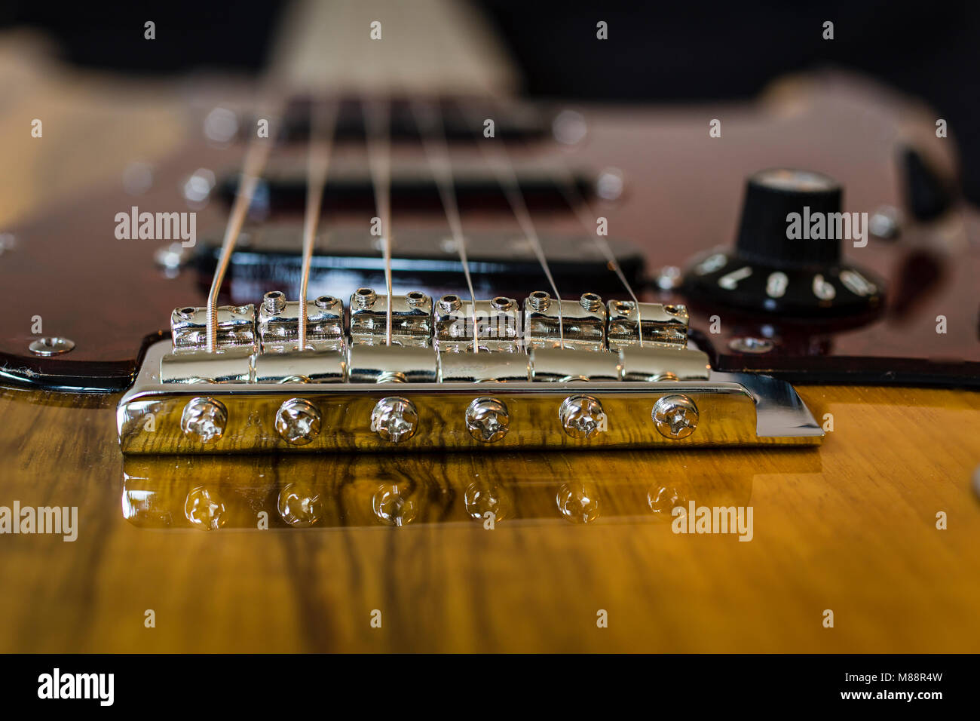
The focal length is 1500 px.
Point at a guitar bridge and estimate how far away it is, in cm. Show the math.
Location: (446, 381)
Edge pixels: (137, 377), (794, 391)
Size in pixels = √((794 - 137)² + (391 - 377)²) = 657 px
True size ≈ 7.9 cm
Distance = focal length · true size / size in pixels = 1500 · 7.9 / 657 = 18.0 cm
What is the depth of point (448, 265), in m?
0.221
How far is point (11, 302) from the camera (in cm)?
21.0
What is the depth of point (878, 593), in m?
0.158
